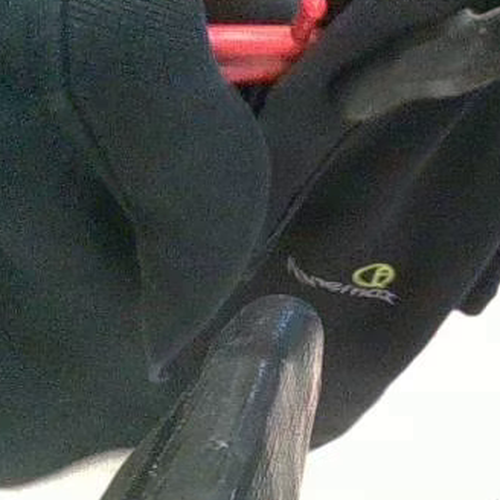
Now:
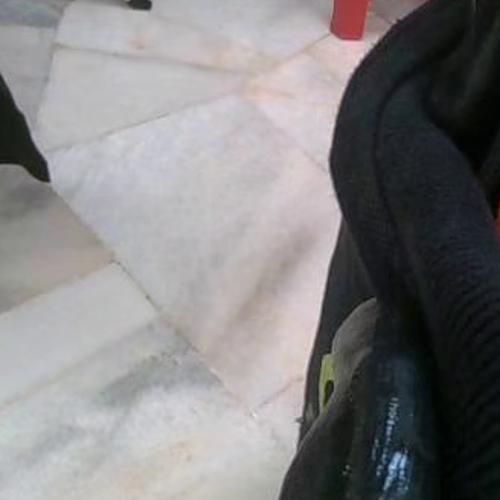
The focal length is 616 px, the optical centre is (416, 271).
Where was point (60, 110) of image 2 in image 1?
hidden
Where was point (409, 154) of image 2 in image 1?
moved
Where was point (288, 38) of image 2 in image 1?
hidden
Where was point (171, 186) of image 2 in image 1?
hidden
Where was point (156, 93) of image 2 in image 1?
hidden
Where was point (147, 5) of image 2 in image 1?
hidden
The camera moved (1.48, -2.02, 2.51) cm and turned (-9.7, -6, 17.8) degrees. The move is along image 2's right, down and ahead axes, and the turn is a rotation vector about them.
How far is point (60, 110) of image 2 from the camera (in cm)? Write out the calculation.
Same point in image 1: hidden, so can't triangulate
Depth ≈ 96.8 cm
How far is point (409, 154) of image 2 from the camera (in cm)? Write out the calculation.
Same point in image 1: it moved, so can't triangulate
Depth ≈ 8.7 cm
